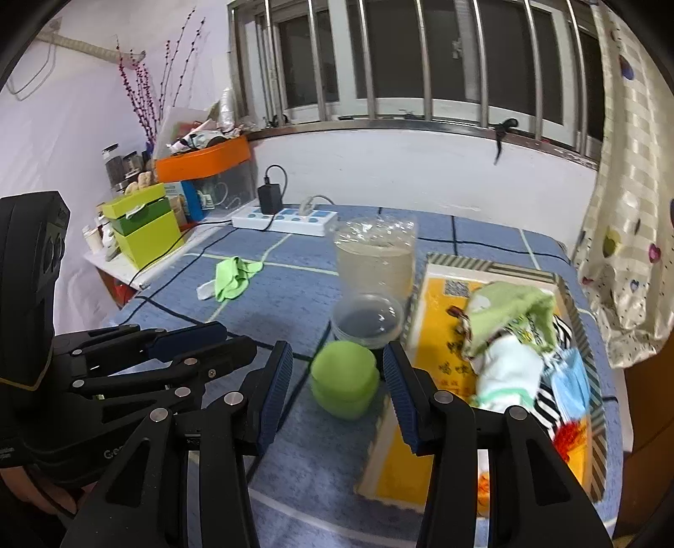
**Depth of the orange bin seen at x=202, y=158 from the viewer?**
The depth is 54.6 cm.

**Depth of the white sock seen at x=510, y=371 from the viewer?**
The depth is 15.8 cm.

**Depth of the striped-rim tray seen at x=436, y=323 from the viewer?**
The depth is 29.5 cm.

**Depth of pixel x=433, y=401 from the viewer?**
The depth is 7.5 cm.

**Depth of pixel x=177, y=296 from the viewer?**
The depth is 38.9 cm.

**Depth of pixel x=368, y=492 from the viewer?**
The depth is 14.7 cm.

